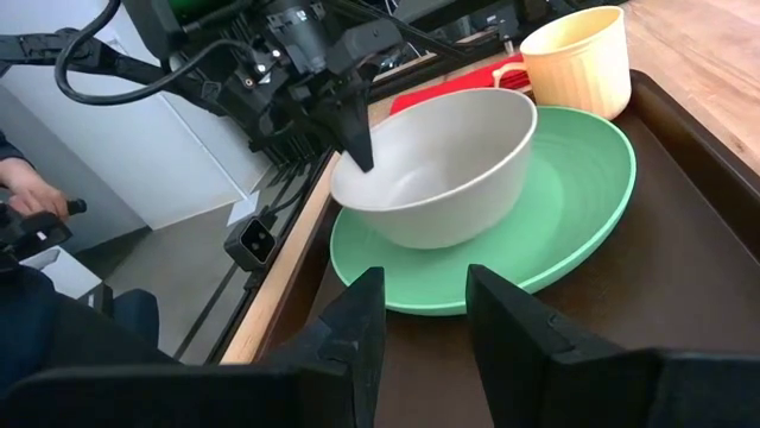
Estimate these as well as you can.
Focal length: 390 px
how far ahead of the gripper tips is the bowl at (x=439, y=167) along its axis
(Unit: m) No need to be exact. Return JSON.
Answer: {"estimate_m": 0.28}
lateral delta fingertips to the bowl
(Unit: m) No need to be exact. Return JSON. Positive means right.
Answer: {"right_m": 0.04}
